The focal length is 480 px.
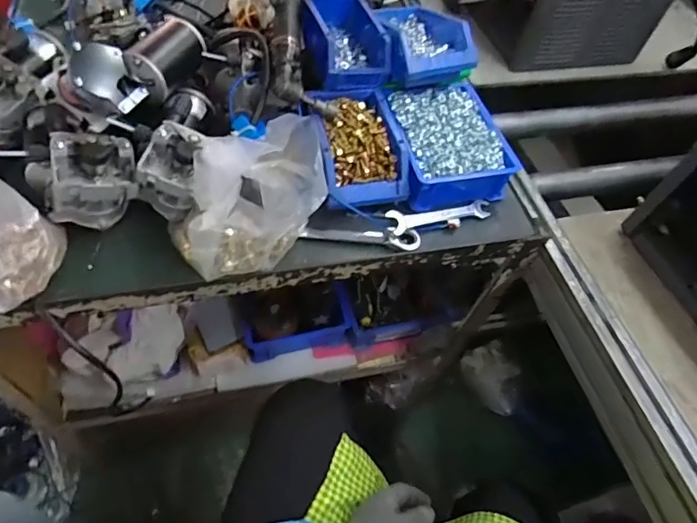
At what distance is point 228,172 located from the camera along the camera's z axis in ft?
1.738

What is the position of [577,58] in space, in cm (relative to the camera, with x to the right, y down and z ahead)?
(42.8, -38.1, 90.3)

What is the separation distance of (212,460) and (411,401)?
503 millimetres

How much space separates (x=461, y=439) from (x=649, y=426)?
2.293 feet

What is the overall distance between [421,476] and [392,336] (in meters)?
0.445

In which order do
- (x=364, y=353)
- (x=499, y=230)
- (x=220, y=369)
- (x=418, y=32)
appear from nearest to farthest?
(x=499, y=230) < (x=418, y=32) < (x=220, y=369) < (x=364, y=353)

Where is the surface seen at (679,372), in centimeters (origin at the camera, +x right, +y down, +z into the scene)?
(38.3, 12.9, 58.4)

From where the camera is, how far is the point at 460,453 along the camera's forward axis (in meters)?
1.196

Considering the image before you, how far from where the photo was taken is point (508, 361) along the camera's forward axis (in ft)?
4.279

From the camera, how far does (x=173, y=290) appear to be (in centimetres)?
56.1

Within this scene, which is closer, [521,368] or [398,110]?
[398,110]

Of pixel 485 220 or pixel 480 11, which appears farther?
pixel 480 11

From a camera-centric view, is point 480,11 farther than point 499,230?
Yes

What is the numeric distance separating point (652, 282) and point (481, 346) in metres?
0.713

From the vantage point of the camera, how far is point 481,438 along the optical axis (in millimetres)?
1192

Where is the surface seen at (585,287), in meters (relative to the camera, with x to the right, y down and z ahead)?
(0.310, 0.033, 0.647)

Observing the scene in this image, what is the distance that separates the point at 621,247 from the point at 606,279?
0.239ft

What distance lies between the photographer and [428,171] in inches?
25.03

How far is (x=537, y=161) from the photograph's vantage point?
114.1cm

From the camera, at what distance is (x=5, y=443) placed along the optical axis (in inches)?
43.97

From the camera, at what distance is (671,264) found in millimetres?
648

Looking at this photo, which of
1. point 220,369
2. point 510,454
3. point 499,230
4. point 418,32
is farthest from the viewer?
point 510,454

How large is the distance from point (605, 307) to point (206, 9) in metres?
0.870
